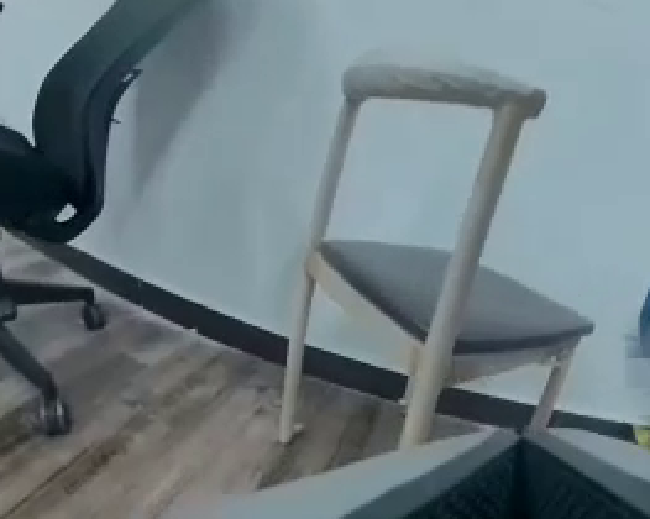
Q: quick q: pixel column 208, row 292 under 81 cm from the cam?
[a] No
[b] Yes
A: a
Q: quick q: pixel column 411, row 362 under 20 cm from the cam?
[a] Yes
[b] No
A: b
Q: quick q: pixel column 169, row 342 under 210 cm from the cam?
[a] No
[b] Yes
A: b
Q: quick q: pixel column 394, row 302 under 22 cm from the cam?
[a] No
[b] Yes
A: a
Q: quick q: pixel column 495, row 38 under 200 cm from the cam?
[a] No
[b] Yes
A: b
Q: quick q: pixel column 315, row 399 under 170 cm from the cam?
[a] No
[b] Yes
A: b
